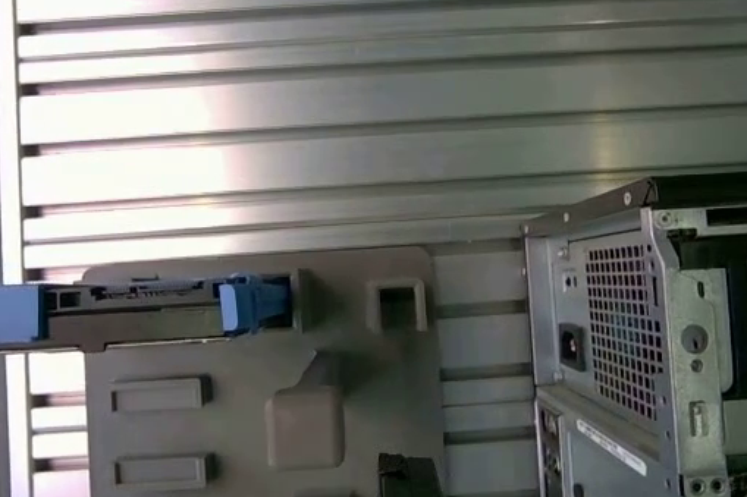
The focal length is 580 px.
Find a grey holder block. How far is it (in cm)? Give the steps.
Position in the image: (165, 472)
Edge pixels: (113, 476), (213, 470)
Size in the image = √((213 − 113)² + (476 − 470)²) = 100 px
Physical size ≈ 6.0 cm
Depth = focal length × physical size / size in the image = 580 × 6.0 / 100 = 34.8 cm
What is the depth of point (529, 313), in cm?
36.1
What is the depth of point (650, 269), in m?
0.20
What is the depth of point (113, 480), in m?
0.34
